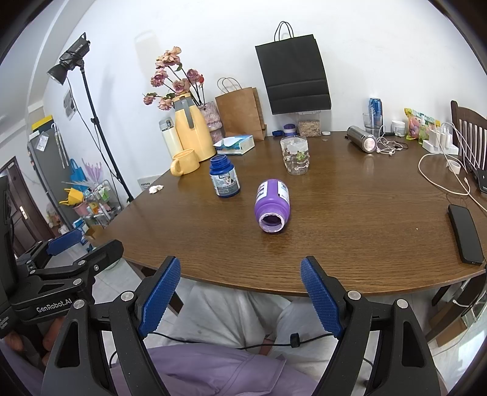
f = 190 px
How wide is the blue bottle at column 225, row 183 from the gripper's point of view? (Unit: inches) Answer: 2.3in
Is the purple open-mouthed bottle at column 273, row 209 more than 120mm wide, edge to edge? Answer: no
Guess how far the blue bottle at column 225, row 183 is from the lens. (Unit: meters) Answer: 0.440m
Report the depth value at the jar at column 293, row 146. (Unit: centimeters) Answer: 42.2cm
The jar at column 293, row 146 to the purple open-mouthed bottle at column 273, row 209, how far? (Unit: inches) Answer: 8.3in
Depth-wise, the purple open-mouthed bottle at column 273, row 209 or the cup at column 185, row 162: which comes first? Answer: the purple open-mouthed bottle
